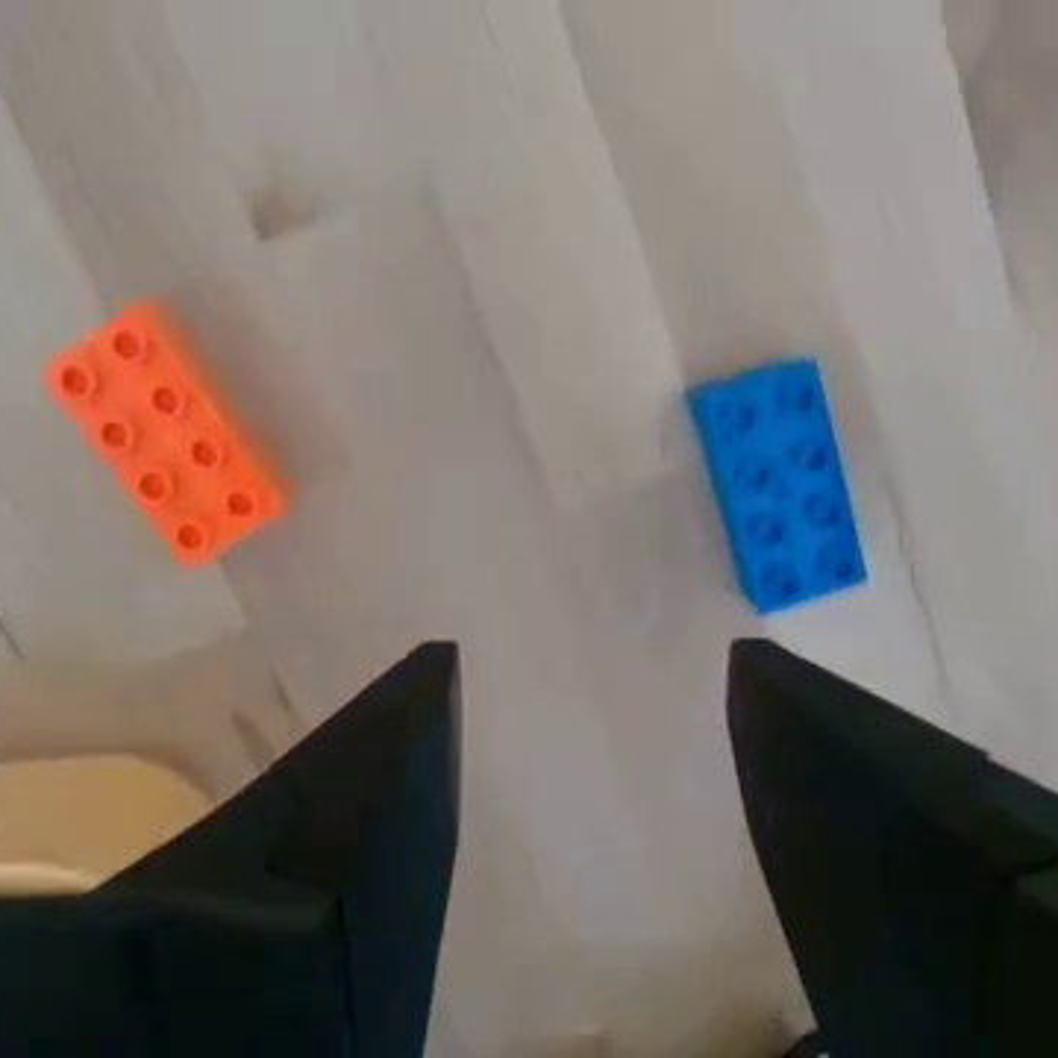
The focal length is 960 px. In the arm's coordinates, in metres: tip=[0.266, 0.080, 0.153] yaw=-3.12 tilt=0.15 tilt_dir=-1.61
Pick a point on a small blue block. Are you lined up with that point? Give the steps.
Small blue block: pixel (765, 421)
Where the gripper would land: (525, 468)
Gap right in the picture: about 0.062 m
Gap up in the picture: about 0.016 m
Picture right, in the arm's axes = (cos(yaw), sin(yaw)) = (cos(-3.12), sin(-3.12)) = (-1.000, -0.022)
Picture up, in the arm's axes = (-sin(yaw), cos(yaw)) = (0.022, -1.000)
Move = gap right * picture right + gap up * picture up = 0.062 * (-1.000, -0.022) + 0.016 * (0.022, -1.000) = (-0.062, -0.017) m
New position = tip + move = (0.266, 0.080) + (-0.062, -0.017) = (0.204, 0.063) m
Length of the move = sqrt((-0.062)^2 + (-0.017)^2) = 0.064 m
Lined up (within 0.02 m)? 0.064 >= 0.02, so no
